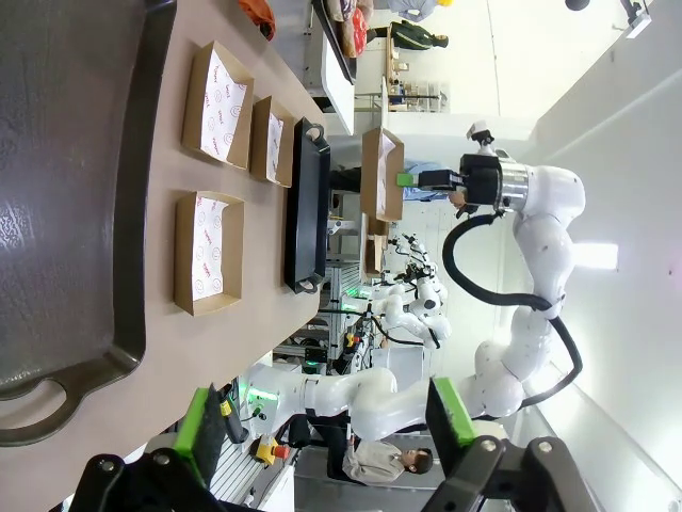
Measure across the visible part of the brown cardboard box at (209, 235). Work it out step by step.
Physical size ≈ 15.7 cm
Endpoints: (209, 192), (209, 313)
Size in the image = 313 − 192 = 121 px
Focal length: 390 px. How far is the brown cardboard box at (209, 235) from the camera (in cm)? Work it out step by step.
Distance from the camera = focal length × physical size / size in the image = 390 × 15.7 / 121 = 50.6 cm
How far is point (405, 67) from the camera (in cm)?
444.9
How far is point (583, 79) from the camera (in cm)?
282.3
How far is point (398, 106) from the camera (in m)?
4.602
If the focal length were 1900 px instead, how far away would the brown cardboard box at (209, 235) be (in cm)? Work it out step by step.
Distance from the camera = focal length × physical size / size in the image = 1900 × 15.7 / 121 = 246.5 cm
